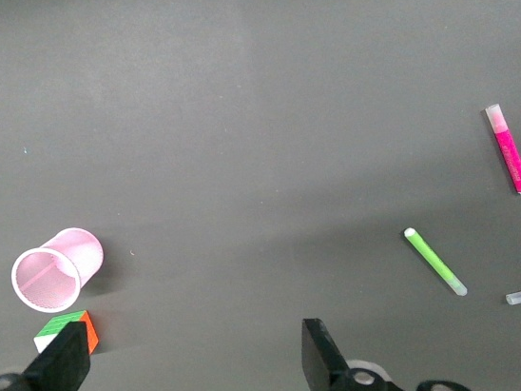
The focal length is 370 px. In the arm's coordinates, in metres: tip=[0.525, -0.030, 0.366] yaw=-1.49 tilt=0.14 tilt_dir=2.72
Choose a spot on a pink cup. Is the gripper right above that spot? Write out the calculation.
Pink cup: pixel (50, 272)
Going straight down, the gripper lands at: (230, 193)
Offset right in the picture ≈ -0.261 m
Offset up in the picture ≈ -0.108 m
Picture right, in the arm's axes = (cos(yaw), sin(yaw)) = (cos(-1.49), sin(-1.49)) = (0.081, -0.997)
Picture up, in the arm's axes = (-sin(yaw), cos(yaw)) = (0.997, 0.081)
Move = offset right × picture right + offset up × picture up = -0.261 × (0.081, -0.997) + (-0.108) × (0.997, 0.081) = (-0.129, 0.251) m
Target = tip + move = (0.525, -0.030) + (-0.129, 0.251) = (0.396, 0.221) m
Length of the move = √((-0.129)² + 0.251²) = 0.282 m
Lined up (within 0.02 m)? 0.282 ≥ 0.02, so no
